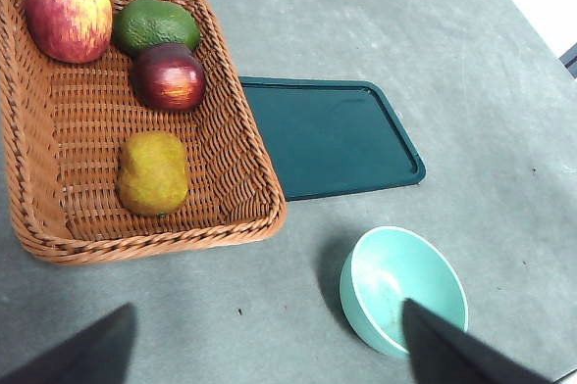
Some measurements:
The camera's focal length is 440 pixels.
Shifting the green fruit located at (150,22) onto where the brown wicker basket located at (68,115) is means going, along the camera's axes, 6.3 centimeters left, 9.2 centimeters down and 2.8 centimeters back.
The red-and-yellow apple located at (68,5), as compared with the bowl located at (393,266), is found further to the left in the image.
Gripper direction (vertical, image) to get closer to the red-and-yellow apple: up.
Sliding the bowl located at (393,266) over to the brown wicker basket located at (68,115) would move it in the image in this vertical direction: up.
